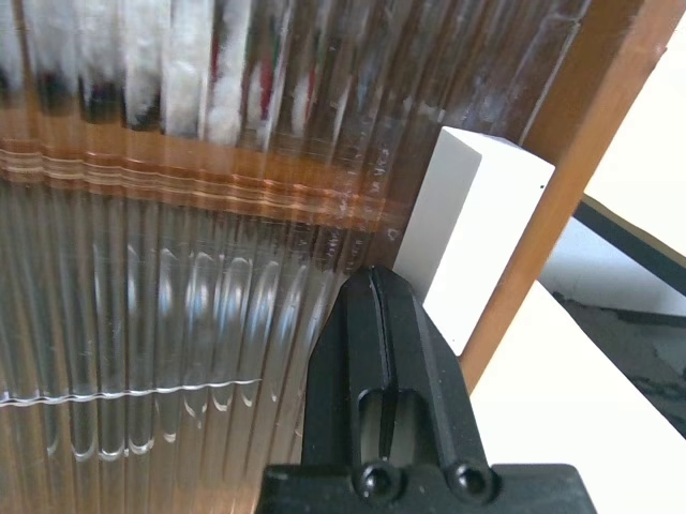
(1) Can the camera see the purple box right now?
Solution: No
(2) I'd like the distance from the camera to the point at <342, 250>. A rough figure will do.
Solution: The point at <342, 250> sits 0.11 meters from the camera.
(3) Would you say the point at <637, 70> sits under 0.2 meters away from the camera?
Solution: Yes
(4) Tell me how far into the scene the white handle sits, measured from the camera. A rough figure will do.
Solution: From where the picture was taken, the white handle is about 0.09 meters away.
